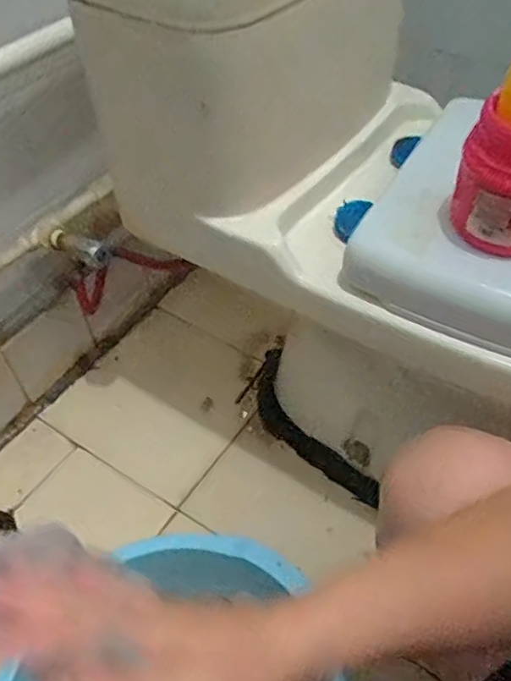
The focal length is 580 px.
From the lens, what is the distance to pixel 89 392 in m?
1.00

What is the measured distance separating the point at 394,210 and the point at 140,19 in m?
0.29

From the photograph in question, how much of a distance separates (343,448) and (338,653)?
0.58 m

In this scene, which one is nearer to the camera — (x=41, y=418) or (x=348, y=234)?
(x=348, y=234)

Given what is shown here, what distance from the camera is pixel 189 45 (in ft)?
1.69

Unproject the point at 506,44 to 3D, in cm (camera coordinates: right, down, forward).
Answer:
(31.4, -36.9, 73.2)

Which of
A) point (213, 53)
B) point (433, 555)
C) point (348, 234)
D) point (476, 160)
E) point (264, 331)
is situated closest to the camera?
point (433, 555)

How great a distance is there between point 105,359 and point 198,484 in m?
0.30

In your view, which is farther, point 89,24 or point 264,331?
point 264,331

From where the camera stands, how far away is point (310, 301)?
0.59 metres

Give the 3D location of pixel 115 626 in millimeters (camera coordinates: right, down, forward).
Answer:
(-70, 143, 285)

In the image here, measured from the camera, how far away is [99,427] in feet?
3.15

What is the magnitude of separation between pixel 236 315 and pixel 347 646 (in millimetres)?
802

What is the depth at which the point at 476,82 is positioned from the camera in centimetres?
85.9

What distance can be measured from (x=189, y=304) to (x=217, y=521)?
415 millimetres

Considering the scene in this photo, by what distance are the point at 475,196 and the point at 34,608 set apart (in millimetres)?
424

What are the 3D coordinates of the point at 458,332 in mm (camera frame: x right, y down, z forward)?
(180, -7, 506)

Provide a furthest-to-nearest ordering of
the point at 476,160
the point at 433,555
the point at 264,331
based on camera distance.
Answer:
the point at 264,331, the point at 476,160, the point at 433,555

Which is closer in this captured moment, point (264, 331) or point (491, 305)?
point (491, 305)

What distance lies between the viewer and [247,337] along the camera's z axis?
1054 mm

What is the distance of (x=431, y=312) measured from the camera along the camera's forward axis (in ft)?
1.69

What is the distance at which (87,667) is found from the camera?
0.26 m

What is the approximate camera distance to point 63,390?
103.0cm
